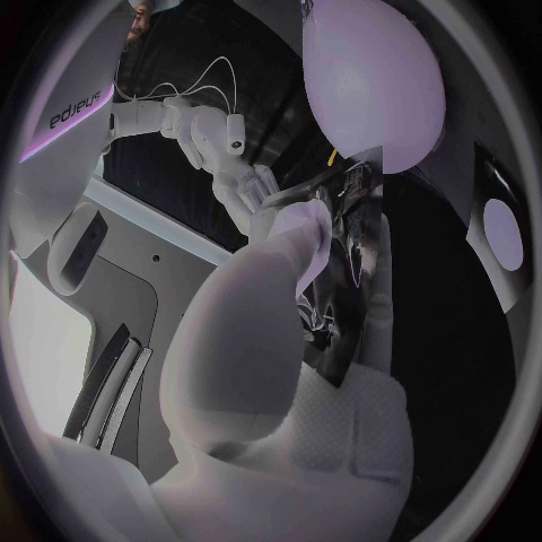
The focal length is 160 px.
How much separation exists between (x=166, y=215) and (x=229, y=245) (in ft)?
2.480

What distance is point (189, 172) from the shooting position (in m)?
1.042

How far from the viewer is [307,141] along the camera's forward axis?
3.169 feet

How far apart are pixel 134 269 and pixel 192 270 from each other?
56.1cm

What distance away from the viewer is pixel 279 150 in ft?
3.427

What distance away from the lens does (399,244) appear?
475mm

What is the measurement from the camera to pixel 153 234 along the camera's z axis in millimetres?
1227

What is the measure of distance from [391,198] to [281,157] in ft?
2.802

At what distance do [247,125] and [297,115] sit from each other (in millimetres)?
357

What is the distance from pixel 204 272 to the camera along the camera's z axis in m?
1.478

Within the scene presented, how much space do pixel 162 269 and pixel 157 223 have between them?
417 mm

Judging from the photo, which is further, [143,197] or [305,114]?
[143,197]

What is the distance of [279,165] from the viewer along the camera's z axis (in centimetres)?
113.3

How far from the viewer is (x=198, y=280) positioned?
4.625 feet

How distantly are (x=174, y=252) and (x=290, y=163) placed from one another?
1.254 m

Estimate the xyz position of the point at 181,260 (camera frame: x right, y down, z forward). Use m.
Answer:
(-0.895, -0.092, 1.354)

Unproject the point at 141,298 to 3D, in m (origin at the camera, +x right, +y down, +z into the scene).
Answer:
(-1.116, 0.183, 1.024)

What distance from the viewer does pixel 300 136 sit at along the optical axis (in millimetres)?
943

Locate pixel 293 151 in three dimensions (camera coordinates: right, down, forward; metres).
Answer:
(0.157, -0.736, 1.034)
